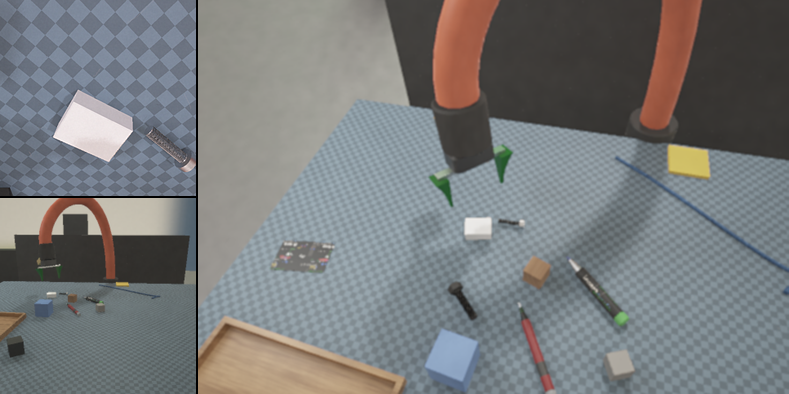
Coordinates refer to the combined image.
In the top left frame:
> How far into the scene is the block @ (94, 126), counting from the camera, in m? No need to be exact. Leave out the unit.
0.15
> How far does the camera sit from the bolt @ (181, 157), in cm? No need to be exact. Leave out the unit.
16
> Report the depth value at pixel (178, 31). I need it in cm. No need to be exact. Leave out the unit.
13
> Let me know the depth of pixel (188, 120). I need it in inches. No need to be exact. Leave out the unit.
6
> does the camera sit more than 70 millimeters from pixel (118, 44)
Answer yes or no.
yes
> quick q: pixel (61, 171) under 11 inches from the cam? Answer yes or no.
yes
